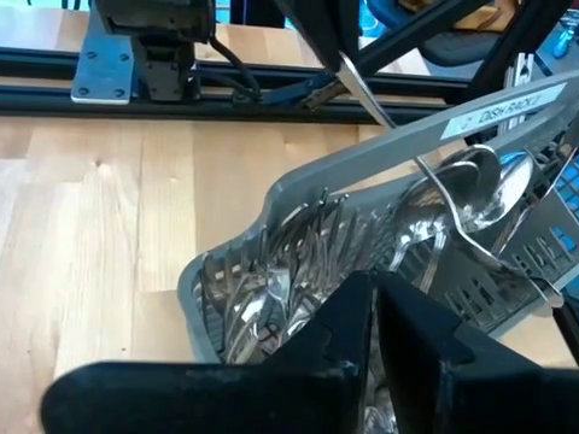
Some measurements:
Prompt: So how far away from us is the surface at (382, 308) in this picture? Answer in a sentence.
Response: Measured from the camera, the surface at (382, 308) is 3.4 inches away.

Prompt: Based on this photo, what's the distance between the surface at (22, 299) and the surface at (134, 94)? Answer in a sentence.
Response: In the real scene, the surface at (22, 299) and the surface at (134, 94) are separated by 8.3 inches, point to point.

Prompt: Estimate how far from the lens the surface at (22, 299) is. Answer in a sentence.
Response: From the viewpoint of this photo, the surface at (22, 299) is 11.9 inches away.

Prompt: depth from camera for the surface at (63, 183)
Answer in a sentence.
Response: From the viewpoint of this photo, the surface at (63, 183) is 14.2 inches away.

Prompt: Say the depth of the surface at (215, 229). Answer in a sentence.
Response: The surface at (215, 229) lies at roughly 14.1 inches from the camera.

